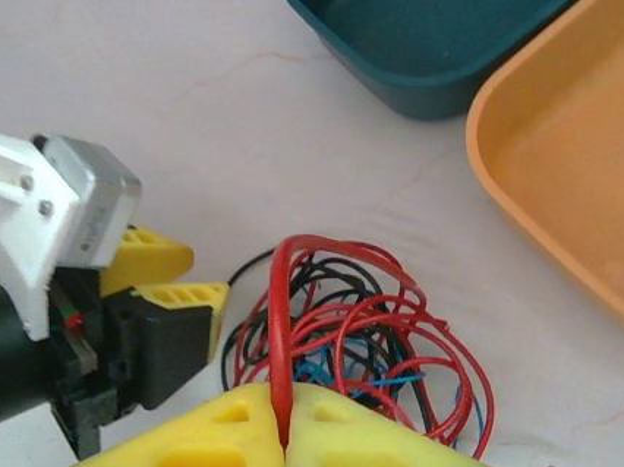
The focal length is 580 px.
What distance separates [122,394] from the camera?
263 millimetres

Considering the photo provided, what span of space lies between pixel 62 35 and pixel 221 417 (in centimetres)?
50.3

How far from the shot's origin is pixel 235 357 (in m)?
0.34

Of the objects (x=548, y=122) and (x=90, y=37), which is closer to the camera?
(x=548, y=122)

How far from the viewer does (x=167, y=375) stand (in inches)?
10.52

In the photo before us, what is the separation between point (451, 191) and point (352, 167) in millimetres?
64

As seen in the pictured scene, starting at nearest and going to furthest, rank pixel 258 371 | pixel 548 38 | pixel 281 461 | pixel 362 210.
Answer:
pixel 281 461 → pixel 548 38 → pixel 258 371 → pixel 362 210

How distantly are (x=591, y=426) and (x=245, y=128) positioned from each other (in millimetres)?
273

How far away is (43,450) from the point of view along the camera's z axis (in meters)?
0.36

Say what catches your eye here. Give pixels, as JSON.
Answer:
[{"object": "cables", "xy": [362, 328]}, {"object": "red wire", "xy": [280, 328]}]

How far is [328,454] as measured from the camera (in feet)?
0.24

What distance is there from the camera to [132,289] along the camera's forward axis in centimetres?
26.5

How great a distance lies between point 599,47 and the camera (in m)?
0.33

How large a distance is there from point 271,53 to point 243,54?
22 mm

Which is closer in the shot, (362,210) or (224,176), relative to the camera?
(362,210)

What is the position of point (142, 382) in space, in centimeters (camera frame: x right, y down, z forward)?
(-7.8, 6.9, 26.4)

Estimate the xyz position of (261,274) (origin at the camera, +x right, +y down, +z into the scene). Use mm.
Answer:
(-32, 26, 364)

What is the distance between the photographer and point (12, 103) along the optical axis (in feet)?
1.58
